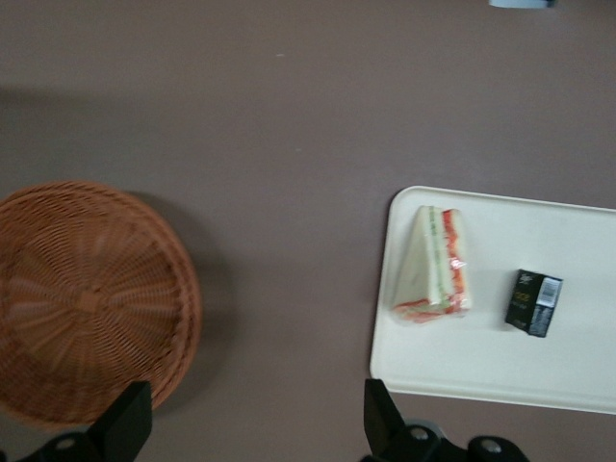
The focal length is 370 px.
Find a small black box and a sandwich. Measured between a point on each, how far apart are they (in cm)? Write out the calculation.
Small black box: at (534, 302), depth ≈ 42.5 cm
Sandwich: at (433, 265), depth ≈ 42.0 cm
Offset across the image ≈ 12.6 cm
Depth offset = 42.5 - 42.0 = 0.5 cm
Total distance = √(offset across the image² + depth offset²) = √(12.6² + 0.5²) = 12.6 cm
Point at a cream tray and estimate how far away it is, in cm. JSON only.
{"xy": [577, 372], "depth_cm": 48.3}
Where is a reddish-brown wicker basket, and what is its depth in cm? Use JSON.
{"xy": [87, 299], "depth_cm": 45.9}
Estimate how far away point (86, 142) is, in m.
0.463
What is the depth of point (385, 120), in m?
0.470
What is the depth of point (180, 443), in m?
0.480
